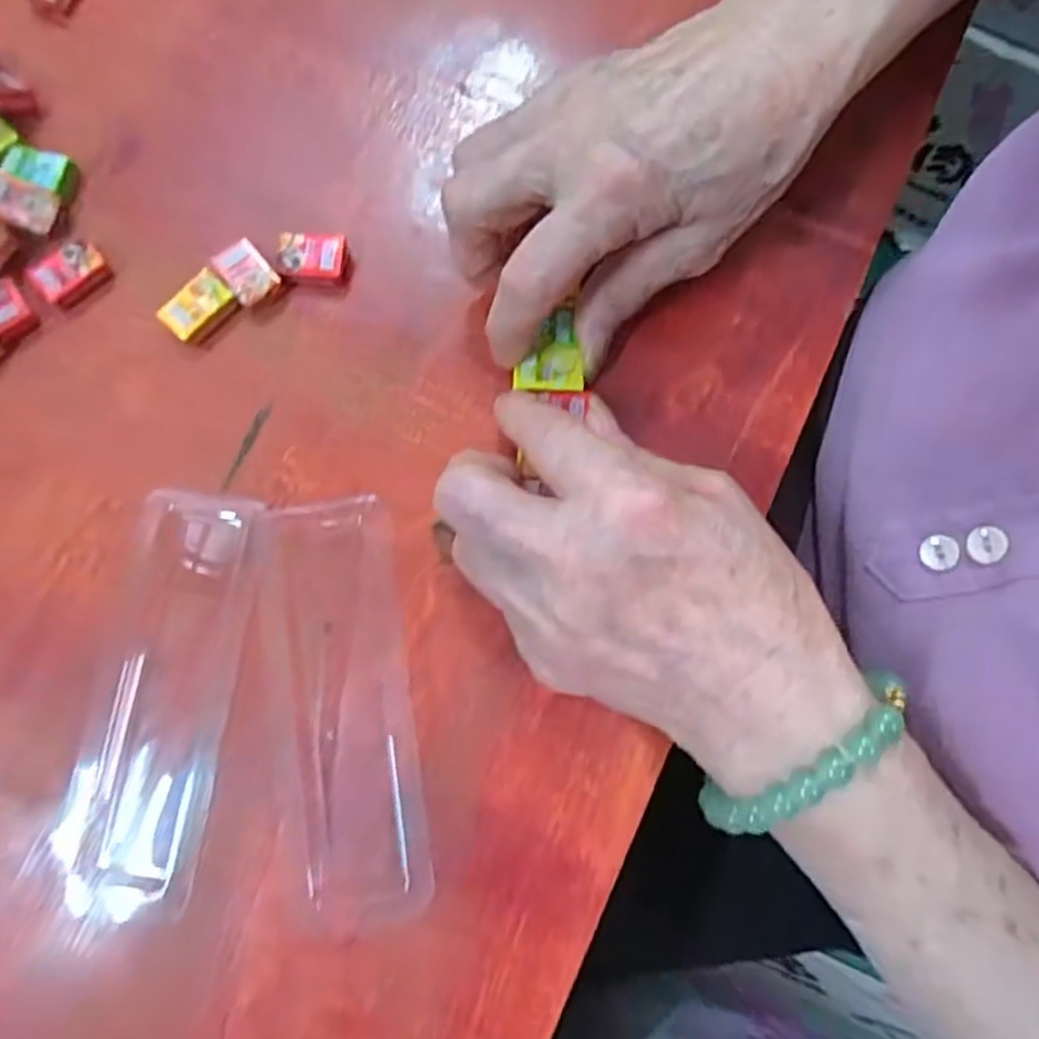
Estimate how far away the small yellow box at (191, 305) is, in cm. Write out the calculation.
Endpoints: (171, 334), (225, 284)
True size ≈ 2.8 cm
Apparent size = √((225 - 171)² + (334 - 284)²) = 74 px
Focal length ≈ 730 px
Depth = focal length · true size / apparent size = 730 · 2.8 / 74 = 27.6 cm
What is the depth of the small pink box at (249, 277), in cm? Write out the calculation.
Endpoints: (226, 247), (266, 298)
True size ≈ 2.4 cm
Apparent size = √((266 - 226)² + (298 - 247)²) = 65 px
Depth = focal length · true size / apparent size = 730 · 2.4 / 65 = 27.0 cm
